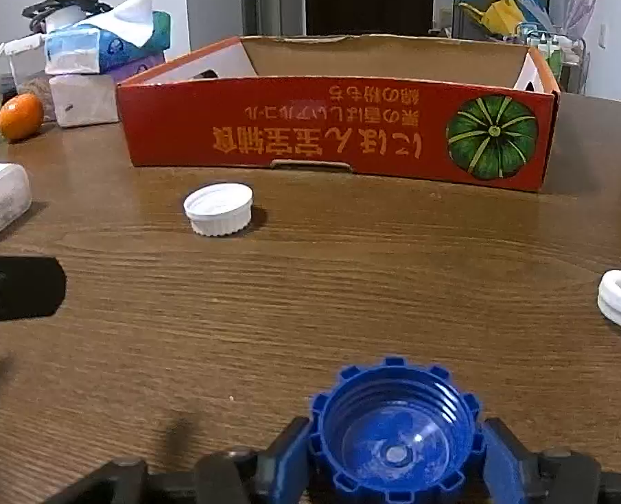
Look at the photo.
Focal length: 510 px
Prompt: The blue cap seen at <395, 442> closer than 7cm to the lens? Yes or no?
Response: no

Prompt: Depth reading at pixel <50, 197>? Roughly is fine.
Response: 38cm

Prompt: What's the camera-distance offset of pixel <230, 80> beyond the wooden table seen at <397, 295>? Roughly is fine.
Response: 11cm

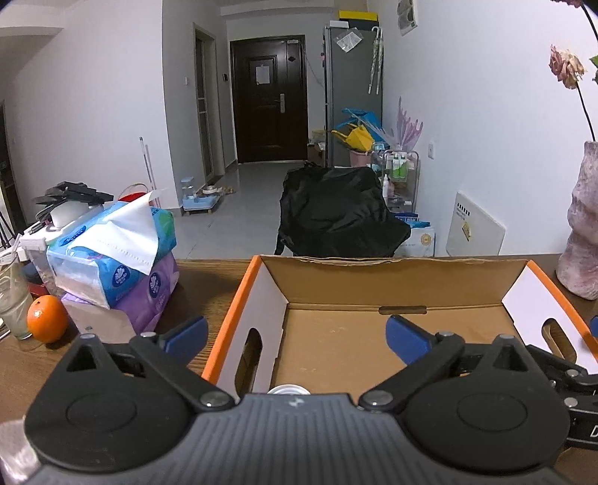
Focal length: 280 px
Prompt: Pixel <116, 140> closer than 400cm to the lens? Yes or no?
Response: yes

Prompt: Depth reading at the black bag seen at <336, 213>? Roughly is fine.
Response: 132cm

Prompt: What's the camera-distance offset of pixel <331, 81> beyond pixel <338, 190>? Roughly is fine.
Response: 99cm

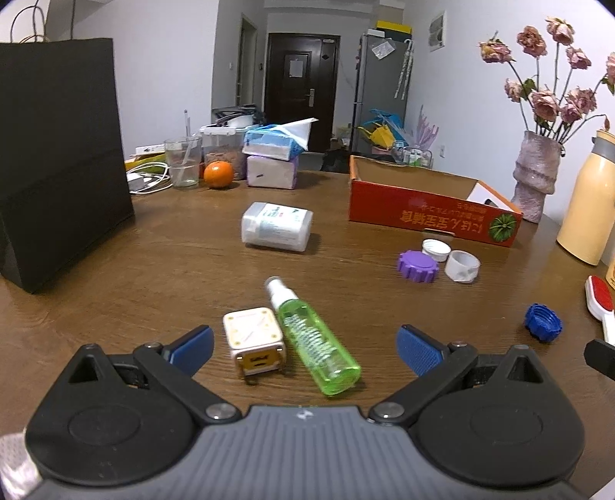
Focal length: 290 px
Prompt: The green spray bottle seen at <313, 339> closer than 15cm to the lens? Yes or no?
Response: no

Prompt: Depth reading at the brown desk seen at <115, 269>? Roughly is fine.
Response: 30cm

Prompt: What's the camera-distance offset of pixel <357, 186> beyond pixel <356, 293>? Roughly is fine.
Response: 13cm

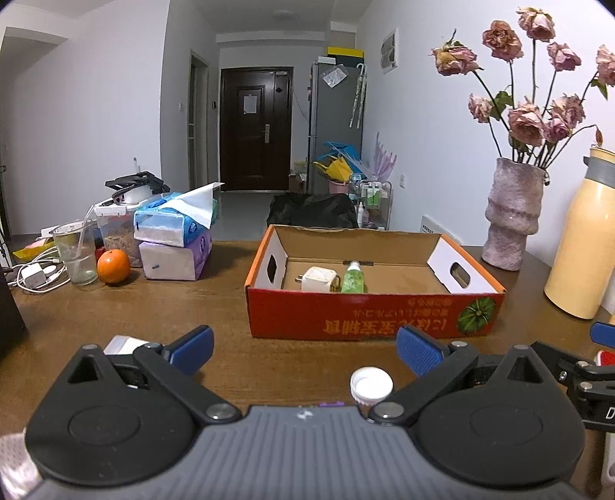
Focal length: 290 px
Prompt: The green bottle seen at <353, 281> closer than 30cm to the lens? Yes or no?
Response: no

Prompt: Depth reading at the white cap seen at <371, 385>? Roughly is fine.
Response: 25cm

